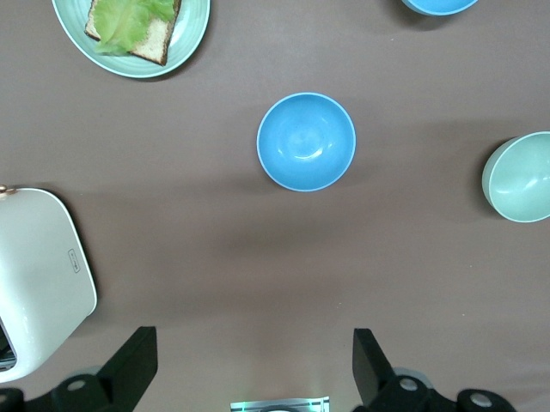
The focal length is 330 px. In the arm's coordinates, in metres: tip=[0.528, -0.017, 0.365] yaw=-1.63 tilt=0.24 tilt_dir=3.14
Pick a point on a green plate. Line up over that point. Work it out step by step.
Green plate: pixel (186, 39)
Spot straight below the gripper: (267, 173)
Offset right in the image ~ -0.103 m
Offset up in the image ~ 0.189 m
Image right, in the arm's axes = (cos(yaw), sin(yaw)) = (cos(-1.63), sin(-1.63)) = (-0.059, -0.998)
Image up, in the arm's axes = (-sin(yaw), cos(yaw)) = (0.998, -0.059)
Move = offset right * image right + offset up * image up = -0.103 * (-0.059, -0.998) + 0.189 * (0.998, -0.059) = (0.195, 0.092) m
New position = tip + move = (0.528, -0.017) + (0.195, 0.092) = (0.723, 0.075) m
Length of the move = sqrt(0.195**2 + 0.092**2) = 0.216 m
Lined up to begin with (within 0.02 m)? 0.216 >= 0.02, so no
